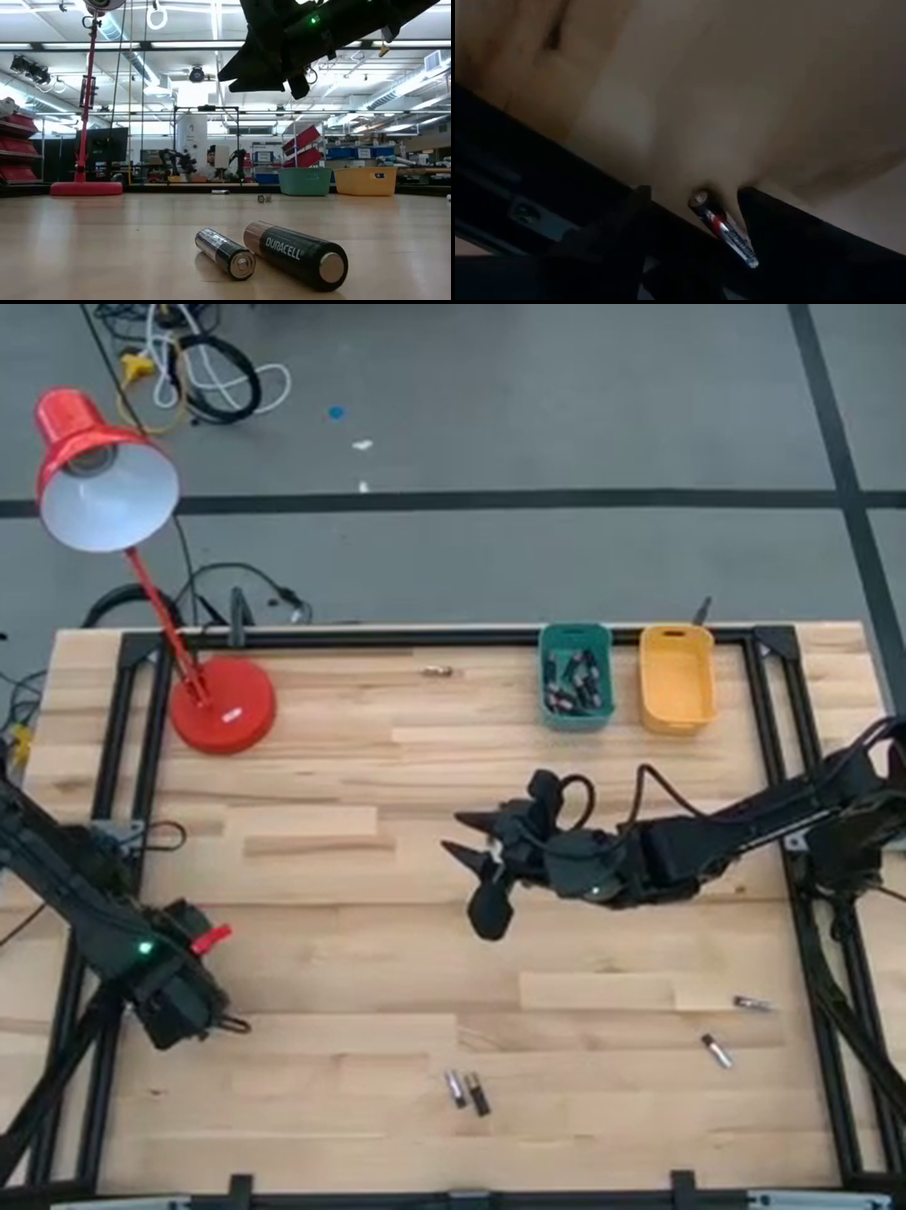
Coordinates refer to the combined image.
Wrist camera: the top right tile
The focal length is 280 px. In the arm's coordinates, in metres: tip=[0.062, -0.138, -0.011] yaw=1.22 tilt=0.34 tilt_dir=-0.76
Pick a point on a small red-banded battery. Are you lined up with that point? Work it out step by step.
Small red-banded battery: pixel (725, 239)
Where the gripper would land: (696, 198)
Offset right in the image ~ 0.013 m
Offset up in the image ~ -0.014 m
Image right, in the arm's axes = (cos(yaw), sin(yaw)) = (cos(1.22), sin(1.22)) = (0.344, 0.939)
Image up, in the arm's axes = (-sin(yaw), cos(yaw)) = (-0.939, 0.344)
Move = offset right * image right + offset up * image up = 0.013 * (0.344, 0.939) + (-0.014) * (-0.939, 0.344) = (0.018, 0.007) m
Goal = tip + move = (0.062, -0.138) + (0.018, 0.007) = (0.080, -0.131) m
Length of the move = sqrt(0.018**2 + 0.007**2) = 0.019 m
Lined up (within 0.02 m)? 0.019 < 0.02, so yes
